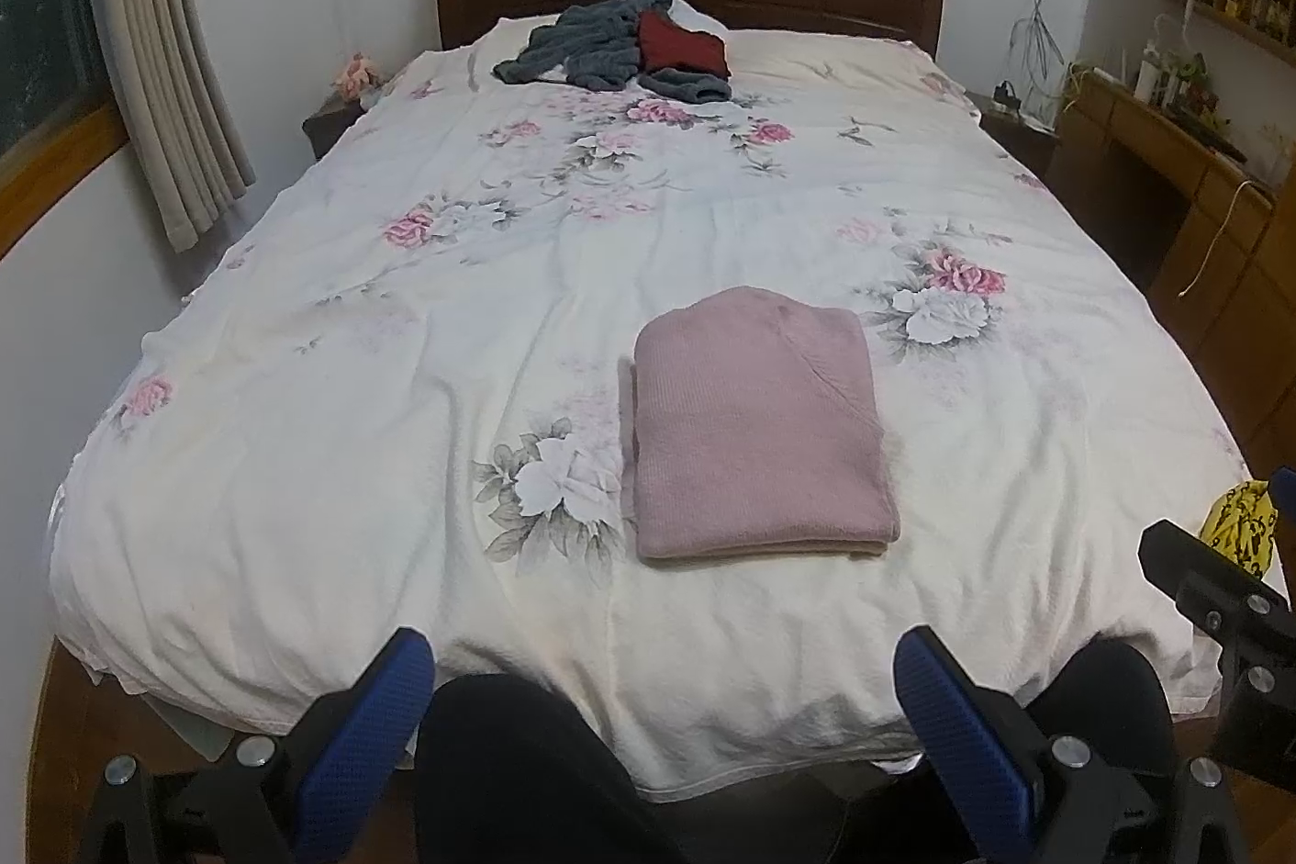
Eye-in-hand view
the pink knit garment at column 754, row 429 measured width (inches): 9.1
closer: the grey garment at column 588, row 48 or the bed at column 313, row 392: bed
